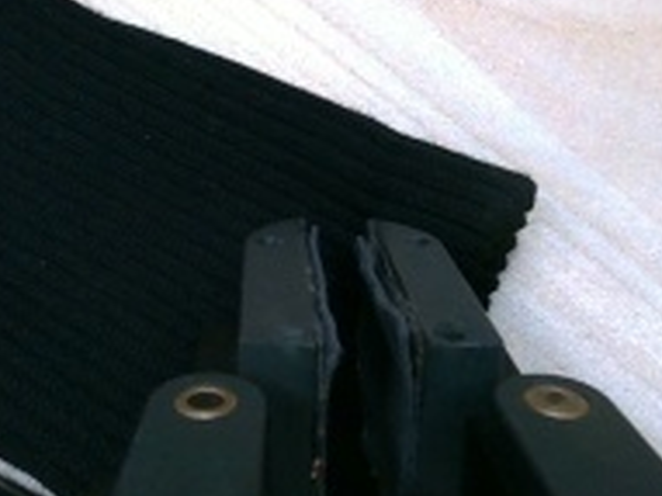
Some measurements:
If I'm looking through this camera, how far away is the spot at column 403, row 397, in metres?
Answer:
0.077 metres
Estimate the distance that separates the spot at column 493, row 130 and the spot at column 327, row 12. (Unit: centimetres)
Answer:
3.7 centimetres
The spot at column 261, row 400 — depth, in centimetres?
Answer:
6.7 centimetres
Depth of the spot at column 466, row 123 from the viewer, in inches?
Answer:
5.0 inches
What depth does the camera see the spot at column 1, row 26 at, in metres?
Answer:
0.123 metres
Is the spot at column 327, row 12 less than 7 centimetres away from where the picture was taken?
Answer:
No
